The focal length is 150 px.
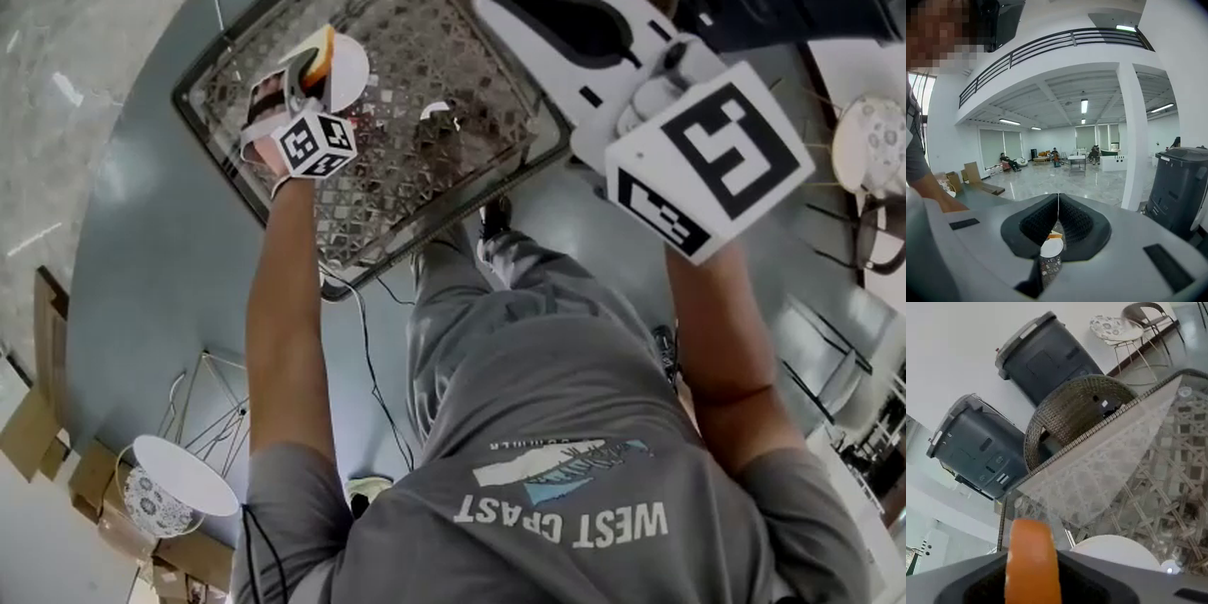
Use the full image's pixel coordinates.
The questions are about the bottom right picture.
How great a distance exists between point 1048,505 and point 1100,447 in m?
0.180

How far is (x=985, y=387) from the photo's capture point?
151.3 cm

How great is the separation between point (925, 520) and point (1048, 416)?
6278mm

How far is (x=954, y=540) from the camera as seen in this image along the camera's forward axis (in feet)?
8.679

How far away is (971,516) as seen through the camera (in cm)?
110.4

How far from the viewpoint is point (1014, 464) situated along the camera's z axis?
1.142 m

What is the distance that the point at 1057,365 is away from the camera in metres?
0.997

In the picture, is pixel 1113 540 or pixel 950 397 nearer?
pixel 1113 540

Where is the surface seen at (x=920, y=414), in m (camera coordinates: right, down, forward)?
(-1.599, -0.544, 1.326)

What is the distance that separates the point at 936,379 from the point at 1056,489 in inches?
72.85

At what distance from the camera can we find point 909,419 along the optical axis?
9.462 ft

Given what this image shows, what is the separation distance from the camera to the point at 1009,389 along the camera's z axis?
5.293 ft

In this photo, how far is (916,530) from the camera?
11.783 feet

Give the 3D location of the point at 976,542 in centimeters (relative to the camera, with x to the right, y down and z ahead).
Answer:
(-143.5, 163.0, 210.3)

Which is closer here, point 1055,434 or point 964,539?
point 1055,434

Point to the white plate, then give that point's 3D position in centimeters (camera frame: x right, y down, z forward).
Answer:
[1125,550], at (9.2, 11.9, 15.8)

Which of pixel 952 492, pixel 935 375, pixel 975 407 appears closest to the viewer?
pixel 975 407

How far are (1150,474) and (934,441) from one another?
1148mm
